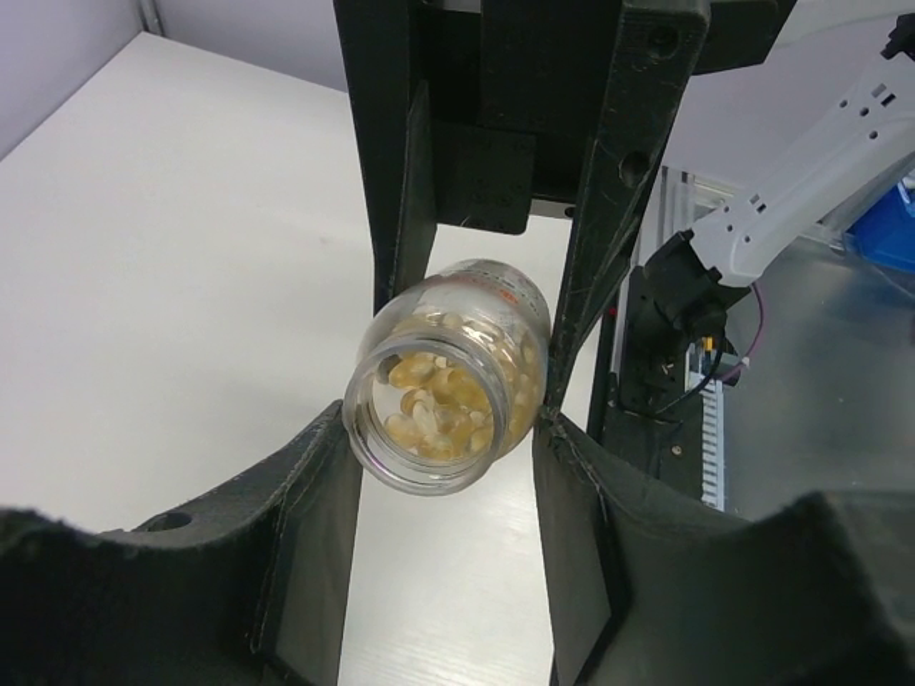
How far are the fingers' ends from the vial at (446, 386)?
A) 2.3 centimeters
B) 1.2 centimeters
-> A
